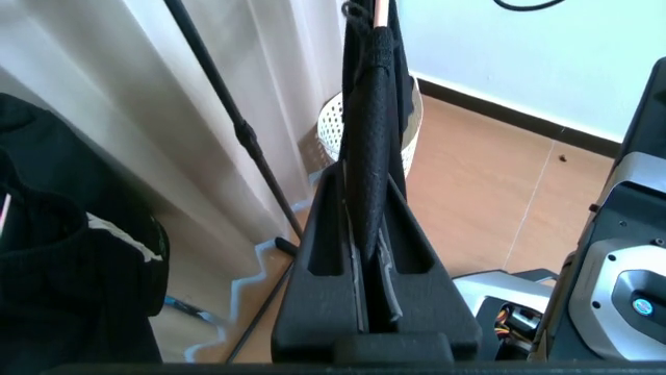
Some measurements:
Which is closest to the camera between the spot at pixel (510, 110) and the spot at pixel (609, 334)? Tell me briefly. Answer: It looks like the spot at pixel (609, 334) is nearer.
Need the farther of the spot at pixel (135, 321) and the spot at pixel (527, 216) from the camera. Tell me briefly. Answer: The more distant is the spot at pixel (527, 216).
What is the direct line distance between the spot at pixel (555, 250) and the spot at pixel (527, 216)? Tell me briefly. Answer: Straight line: 15.6 centimeters.
